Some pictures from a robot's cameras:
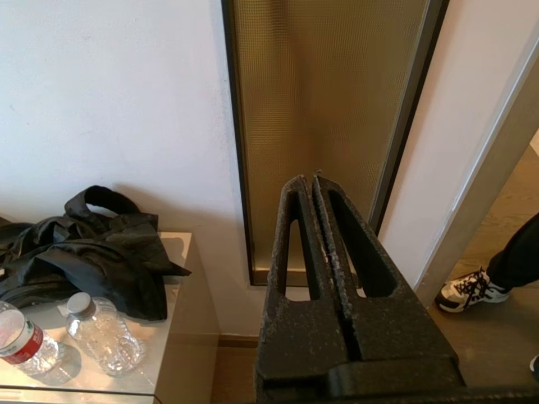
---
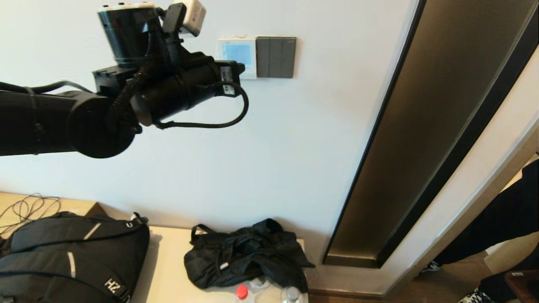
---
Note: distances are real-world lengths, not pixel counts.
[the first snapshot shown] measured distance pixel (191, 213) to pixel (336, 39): 46 cm
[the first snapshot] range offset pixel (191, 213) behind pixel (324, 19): 32 cm
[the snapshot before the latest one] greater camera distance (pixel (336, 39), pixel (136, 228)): Pixel (136, 228)
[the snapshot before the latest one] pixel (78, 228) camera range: 65 cm
